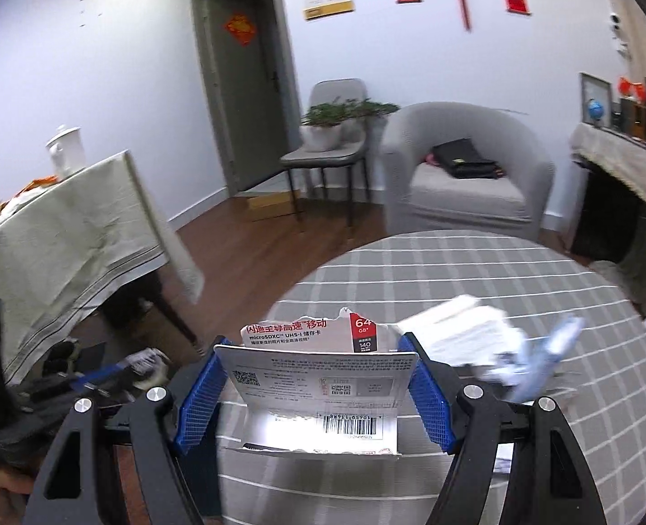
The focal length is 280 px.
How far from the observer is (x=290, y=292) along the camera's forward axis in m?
0.318

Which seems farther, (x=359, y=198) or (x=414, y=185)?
(x=359, y=198)

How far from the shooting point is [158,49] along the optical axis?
130.9 cm

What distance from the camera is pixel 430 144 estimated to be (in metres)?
1.258

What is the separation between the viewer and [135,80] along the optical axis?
1274 millimetres

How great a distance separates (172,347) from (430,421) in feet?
3.597

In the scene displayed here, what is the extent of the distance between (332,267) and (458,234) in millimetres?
198

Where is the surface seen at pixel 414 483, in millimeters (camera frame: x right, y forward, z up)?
(62, 133, -145)

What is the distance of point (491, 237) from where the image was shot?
36.0cm

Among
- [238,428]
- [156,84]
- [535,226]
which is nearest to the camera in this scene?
[238,428]

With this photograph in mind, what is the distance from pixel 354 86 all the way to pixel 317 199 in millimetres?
865

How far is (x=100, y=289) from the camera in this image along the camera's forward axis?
1.543 ft

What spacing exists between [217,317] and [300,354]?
107.4cm

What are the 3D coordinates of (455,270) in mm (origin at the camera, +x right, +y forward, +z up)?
(161, 312, -10)

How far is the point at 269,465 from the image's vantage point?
0.156 metres

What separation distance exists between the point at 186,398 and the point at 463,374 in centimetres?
21.0

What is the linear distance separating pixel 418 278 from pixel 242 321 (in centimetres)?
86.4

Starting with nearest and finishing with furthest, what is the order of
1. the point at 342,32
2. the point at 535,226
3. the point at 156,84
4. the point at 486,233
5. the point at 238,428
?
the point at 238,428, the point at 486,233, the point at 535,226, the point at 342,32, the point at 156,84

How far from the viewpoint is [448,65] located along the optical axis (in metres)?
1.107

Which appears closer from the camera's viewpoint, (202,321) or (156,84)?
(202,321)

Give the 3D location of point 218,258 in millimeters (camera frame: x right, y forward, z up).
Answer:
(-577, 1466, 22)

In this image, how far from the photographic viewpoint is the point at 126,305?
105.5 centimetres

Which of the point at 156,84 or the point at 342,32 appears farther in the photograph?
the point at 156,84
